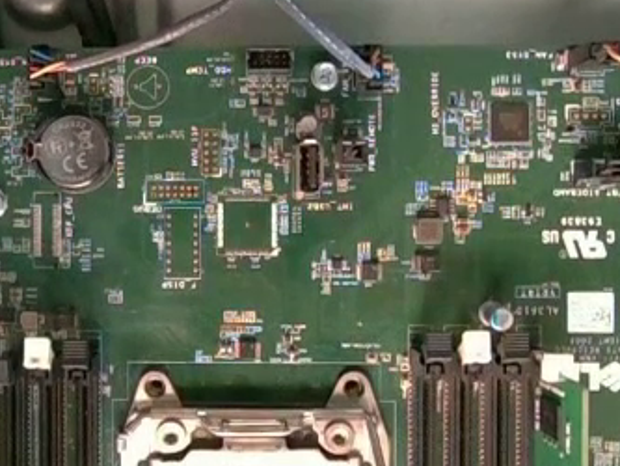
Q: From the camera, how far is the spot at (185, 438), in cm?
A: Approx. 20.1 centimeters.
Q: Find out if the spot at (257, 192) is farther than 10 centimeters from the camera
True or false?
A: True.
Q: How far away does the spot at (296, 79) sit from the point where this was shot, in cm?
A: Approx. 20.9 centimeters.
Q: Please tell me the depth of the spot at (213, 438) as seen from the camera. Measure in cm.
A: Approx. 20.2 centimeters.
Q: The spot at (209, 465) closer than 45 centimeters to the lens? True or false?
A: True.
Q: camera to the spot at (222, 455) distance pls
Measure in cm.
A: Approx. 20.1 centimeters.
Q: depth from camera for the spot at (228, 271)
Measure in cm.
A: Approx. 20.8 centimeters.
